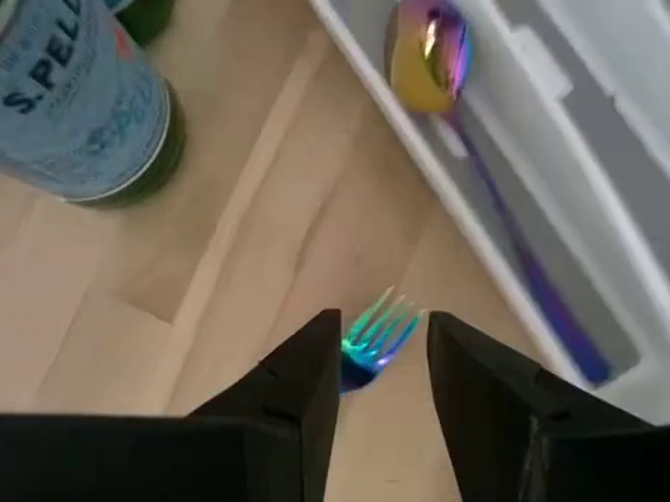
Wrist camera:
Q1. Estimate the distance between the camera and the teal fork at (378, 331). Measure in mm.
A1. 206 mm

Q2. Estimate depth: the surface at (49, 329). Measure in mm.
A2. 218 mm

Q3. Compute the depth of the surface at (553, 237) in camera coordinates. Measure in mm.
A3. 204 mm

Q4. Need depth of the surface at (310, 60) from the camera. Measure in mm.
A4. 229 mm

Q5. From the camera, how far is the surface at (533, 151)? Measure in mm.
A5. 212 mm

Q6. Give me the direct distance from the surface at (533, 151) to the surface at (310, 60). Measure in mm.
A6. 118 mm

Q7. How far is the surface at (605, 332) from where the picture was taken? Measure in mm.
A7. 197 mm

